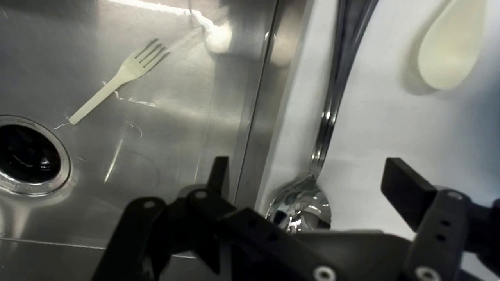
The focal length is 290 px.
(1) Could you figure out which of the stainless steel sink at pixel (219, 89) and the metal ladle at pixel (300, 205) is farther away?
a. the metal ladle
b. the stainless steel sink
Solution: b
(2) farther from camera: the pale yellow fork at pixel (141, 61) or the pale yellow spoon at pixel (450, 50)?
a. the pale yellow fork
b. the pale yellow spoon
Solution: a
